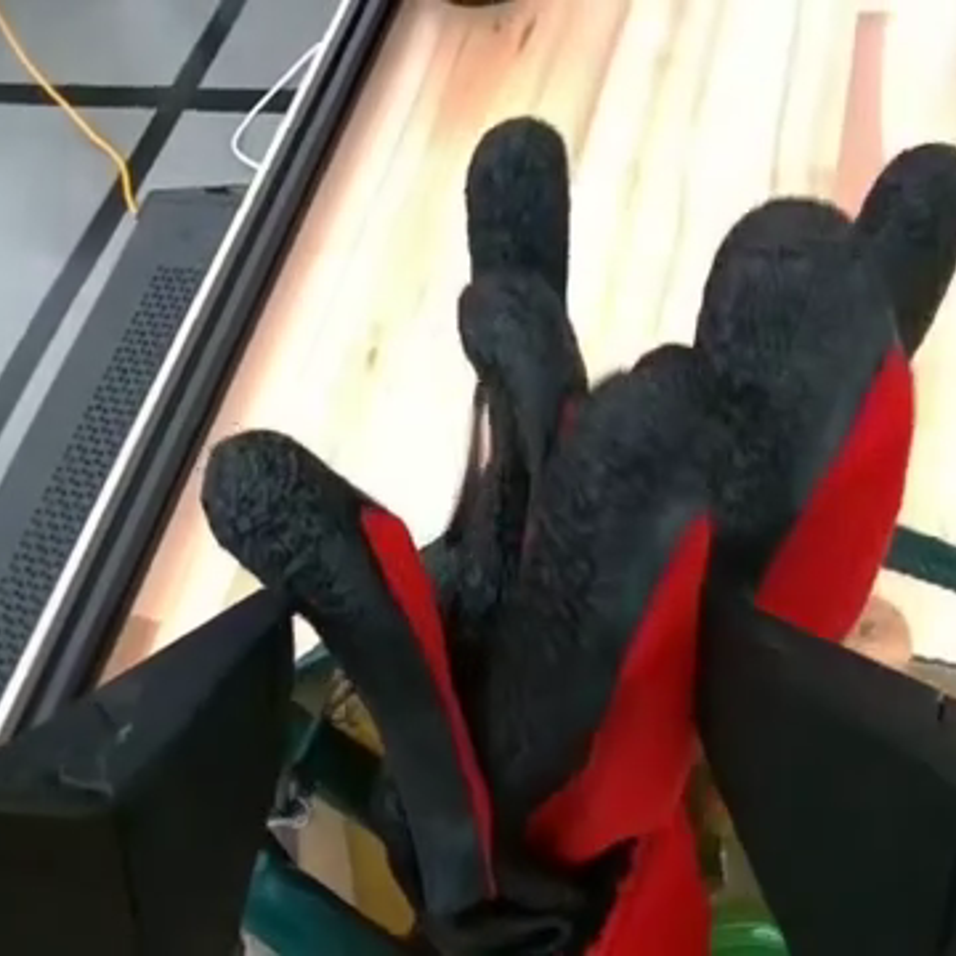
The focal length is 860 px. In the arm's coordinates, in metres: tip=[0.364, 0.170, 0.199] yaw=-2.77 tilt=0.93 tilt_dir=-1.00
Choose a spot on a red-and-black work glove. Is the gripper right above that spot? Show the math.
Red-and-black work glove: at (649, 572)
Where the gripper would land: (495, 635)
Gap right in the image ~ 0.020 m
Gap up in the image ~ 0.002 m
Image right, in the arm's axes = (cos(yaw), sin(yaw)) = (cos(-2.77), sin(-2.77)) = (-0.932, -0.363)
Image up, in the arm's axes = (-sin(yaw), cos(yaw)) = (0.363, -0.932)
Move = gap right * image right + gap up * image up = 0.020 * (-0.932, -0.363) + 0.002 * (0.363, -0.932) = (-0.018, -0.009) m
Goal = tip + move = (0.364, 0.170) + (-0.018, -0.009) = (0.346, 0.161) m
Distance to move = sqrt((-0.018)**2 + (-0.009)**2) = 0.02012 m
Lined up (within 0.02 m)? 0.02012 >= 0.02, so no
